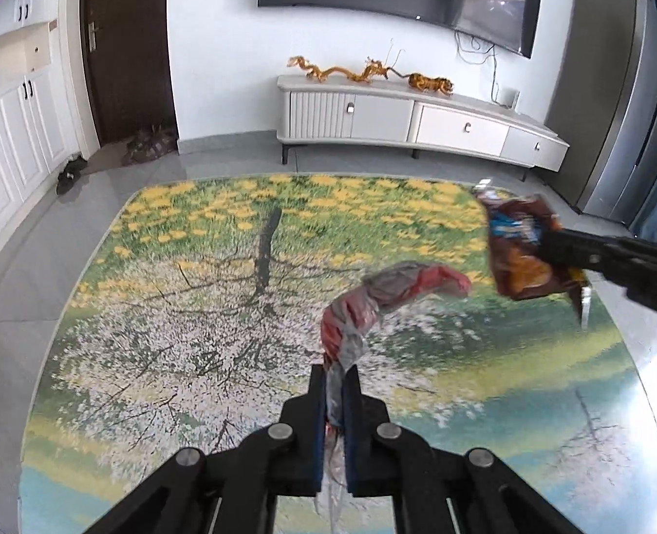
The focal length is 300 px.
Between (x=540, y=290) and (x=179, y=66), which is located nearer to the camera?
(x=540, y=290)

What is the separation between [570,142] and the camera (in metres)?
1.398

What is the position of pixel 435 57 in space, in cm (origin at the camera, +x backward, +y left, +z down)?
(-130.4, -58.3, -120.2)

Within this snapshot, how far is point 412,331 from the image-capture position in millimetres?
219

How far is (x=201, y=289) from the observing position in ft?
0.782

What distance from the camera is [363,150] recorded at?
1620 millimetres

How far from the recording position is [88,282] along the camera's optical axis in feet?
0.772

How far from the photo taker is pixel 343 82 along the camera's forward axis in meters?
1.233

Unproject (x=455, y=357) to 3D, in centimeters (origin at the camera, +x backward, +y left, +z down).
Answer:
(-20.2, -9.5, 6.6)

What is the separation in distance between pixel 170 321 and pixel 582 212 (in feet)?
7.437

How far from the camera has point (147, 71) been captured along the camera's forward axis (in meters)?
1.545

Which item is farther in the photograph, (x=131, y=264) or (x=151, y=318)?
(x=131, y=264)

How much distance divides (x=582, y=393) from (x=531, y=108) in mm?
2187

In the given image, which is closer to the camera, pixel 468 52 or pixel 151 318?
pixel 151 318

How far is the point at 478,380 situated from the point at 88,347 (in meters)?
0.315

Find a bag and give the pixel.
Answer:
(388, 287)

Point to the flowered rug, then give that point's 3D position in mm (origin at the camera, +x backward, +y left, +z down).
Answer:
[222, 277], at (-249, 92, 8)

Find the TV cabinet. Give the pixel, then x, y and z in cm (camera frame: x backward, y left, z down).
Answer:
(412, 117), at (-131.1, -40.9, -75.1)

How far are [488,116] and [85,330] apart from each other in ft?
5.837

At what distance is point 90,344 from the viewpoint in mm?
187
